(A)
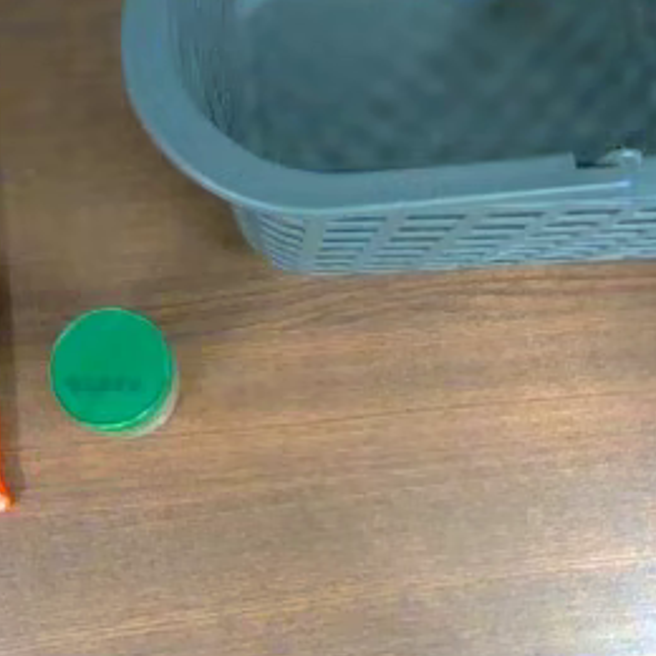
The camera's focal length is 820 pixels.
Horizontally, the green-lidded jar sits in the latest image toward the left.
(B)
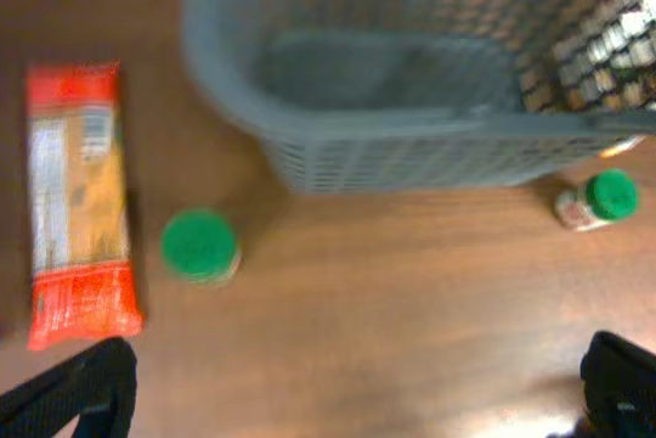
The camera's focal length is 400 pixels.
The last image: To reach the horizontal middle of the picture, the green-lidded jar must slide right.
